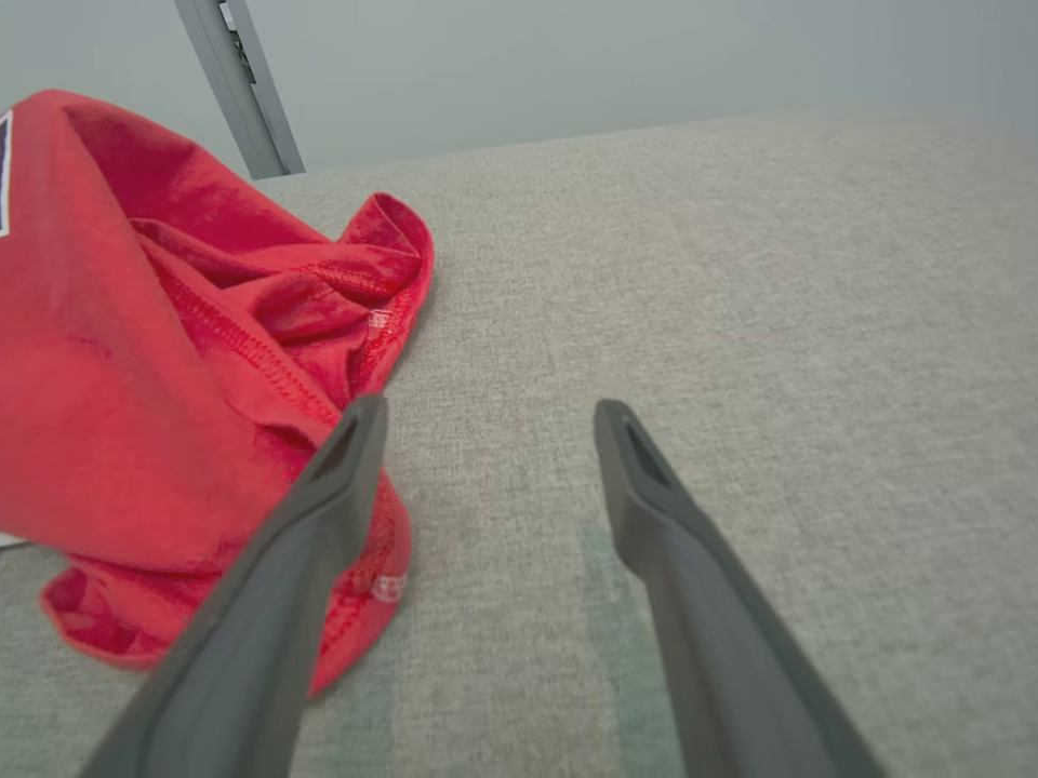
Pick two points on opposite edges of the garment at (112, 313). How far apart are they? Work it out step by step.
Real size ~ 12.9 cm
Endpoints: (24, 537), (182, 137)
Size in the image = sqrt((182 - 24)**2 + (537 - 137)**2) = 430 px
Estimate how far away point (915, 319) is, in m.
0.170
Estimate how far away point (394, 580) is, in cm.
12.1
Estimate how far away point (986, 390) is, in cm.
14.7
